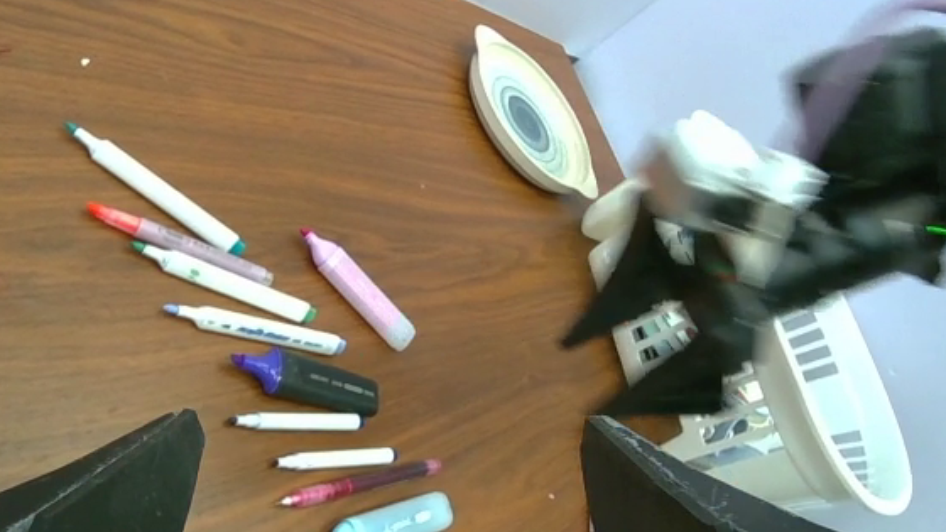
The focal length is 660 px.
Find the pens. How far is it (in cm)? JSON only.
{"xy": [230, 287], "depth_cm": 36.9}
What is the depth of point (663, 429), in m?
0.657
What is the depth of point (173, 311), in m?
0.342
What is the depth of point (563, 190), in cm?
70.0
